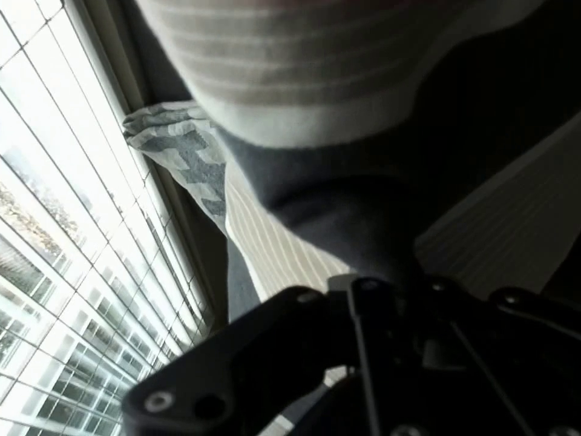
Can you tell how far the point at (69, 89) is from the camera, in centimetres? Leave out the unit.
53.7
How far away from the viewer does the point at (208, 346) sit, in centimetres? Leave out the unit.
10.0
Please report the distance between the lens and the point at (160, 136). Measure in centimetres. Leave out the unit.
64.0
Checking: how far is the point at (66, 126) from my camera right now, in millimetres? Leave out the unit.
556
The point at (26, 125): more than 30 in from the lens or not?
no
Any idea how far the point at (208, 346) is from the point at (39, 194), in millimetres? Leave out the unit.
567
